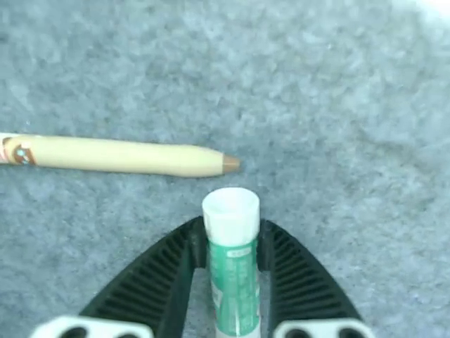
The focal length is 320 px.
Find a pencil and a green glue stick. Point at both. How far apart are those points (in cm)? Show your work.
Pencil: pixel (120, 155), depth ≈ 10.6 cm
Green glue stick: pixel (232, 282), depth ≈ 11.7 cm
Offset across the image ≈ 5.9 cm
Depth offset = 11.7 - 10.6 = 1.1 cm
Total distance = √(offset across the image² + depth offset²) = √(5.9² + 1.1²) = 6.0 cm
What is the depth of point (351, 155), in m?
0.11
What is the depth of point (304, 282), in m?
0.09
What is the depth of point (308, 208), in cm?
12.3
